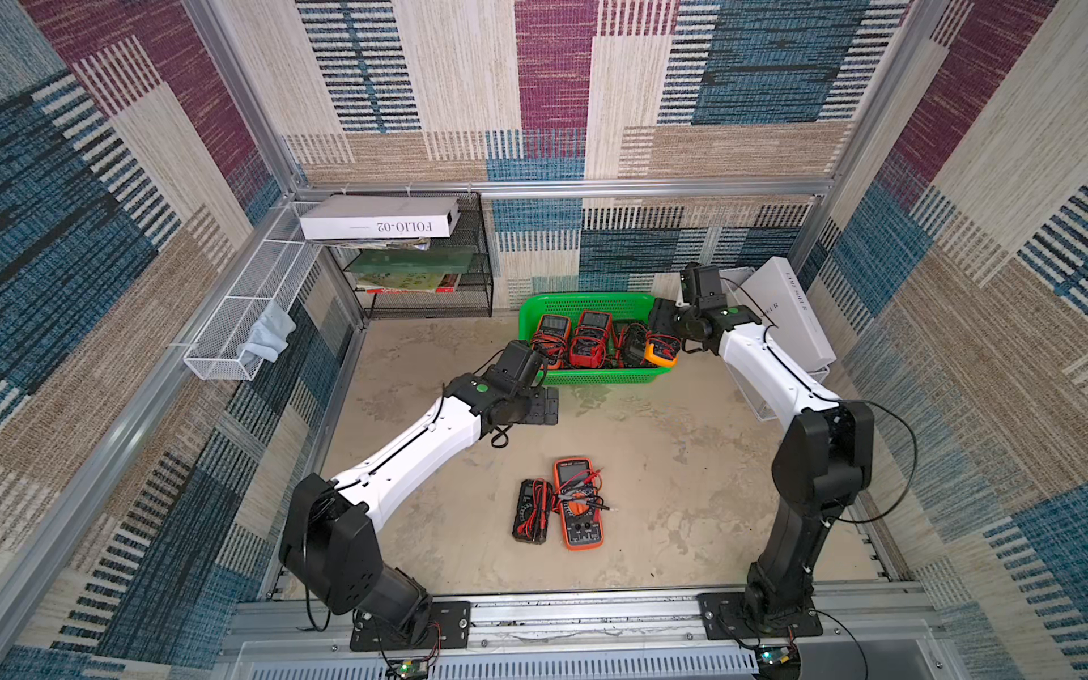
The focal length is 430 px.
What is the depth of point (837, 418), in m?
0.532
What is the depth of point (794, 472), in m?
0.520
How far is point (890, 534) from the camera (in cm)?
85.7
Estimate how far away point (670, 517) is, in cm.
86.8
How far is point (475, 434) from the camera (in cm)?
56.3
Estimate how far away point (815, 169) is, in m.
0.953
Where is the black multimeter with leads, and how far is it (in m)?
(536, 497), 0.855 m
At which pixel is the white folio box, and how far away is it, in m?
(441, 213), 0.809 m
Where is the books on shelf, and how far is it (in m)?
(374, 270), 0.942 m
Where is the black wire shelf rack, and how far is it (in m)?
(451, 277), 1.061 m
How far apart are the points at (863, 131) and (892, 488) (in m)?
0.711
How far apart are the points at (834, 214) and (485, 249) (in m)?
0.826
